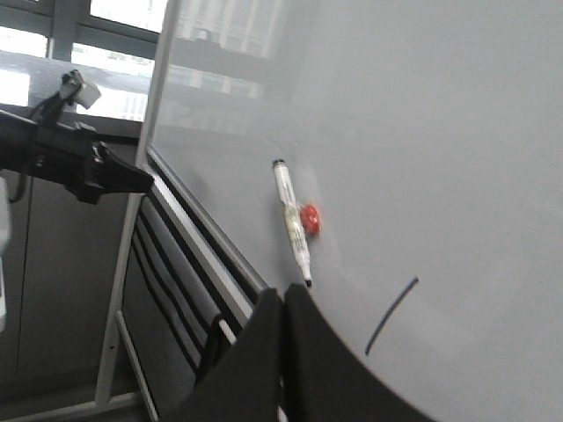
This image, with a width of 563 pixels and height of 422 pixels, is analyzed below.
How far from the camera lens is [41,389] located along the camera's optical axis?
44.31 inches

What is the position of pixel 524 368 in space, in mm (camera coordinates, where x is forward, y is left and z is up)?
(256, -141, -99)

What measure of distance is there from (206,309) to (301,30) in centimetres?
39.1

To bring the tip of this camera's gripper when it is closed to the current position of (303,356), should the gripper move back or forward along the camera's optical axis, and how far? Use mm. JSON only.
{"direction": "back", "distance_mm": 39}

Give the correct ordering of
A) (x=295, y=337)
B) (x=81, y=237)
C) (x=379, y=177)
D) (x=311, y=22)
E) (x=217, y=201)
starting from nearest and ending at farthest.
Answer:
(x=295, y=337) → (x=379, y=177) → (x=311, y=22) → (x=217, y=201) → (x=81, y=237)

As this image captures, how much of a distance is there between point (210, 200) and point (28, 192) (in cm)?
49.6

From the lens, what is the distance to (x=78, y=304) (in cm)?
105.1

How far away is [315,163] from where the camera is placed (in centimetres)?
42.5

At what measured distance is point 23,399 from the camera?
1.115 meters

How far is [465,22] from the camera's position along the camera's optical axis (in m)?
0.285

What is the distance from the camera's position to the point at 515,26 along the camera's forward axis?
0.257m

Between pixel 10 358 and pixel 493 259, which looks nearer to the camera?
pixel 493 259

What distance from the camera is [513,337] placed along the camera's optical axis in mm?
261

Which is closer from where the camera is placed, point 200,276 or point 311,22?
point 311,22

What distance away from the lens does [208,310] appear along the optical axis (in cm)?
60.5

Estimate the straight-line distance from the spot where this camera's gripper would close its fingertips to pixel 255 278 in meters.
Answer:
0.390

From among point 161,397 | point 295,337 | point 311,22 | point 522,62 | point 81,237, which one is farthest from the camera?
point 81,237

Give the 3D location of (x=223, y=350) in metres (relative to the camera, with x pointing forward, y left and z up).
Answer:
(0.591, 0.085, -0.203)

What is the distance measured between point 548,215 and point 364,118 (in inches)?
6.56

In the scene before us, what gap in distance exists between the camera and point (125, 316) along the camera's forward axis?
38.05 inches

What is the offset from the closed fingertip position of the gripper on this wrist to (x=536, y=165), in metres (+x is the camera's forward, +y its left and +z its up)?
(0.128, -0.141, 0.052)

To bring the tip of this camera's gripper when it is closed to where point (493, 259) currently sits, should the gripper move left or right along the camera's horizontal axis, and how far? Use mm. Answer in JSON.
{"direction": "right", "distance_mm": 129}

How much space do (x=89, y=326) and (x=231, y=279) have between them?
28.02 inches

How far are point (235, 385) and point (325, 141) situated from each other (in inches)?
13.98

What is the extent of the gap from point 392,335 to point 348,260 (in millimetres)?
73

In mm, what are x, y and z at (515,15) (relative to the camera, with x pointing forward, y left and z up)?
(256, -136, 110)

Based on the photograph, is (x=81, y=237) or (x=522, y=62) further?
(x=81, y=237)
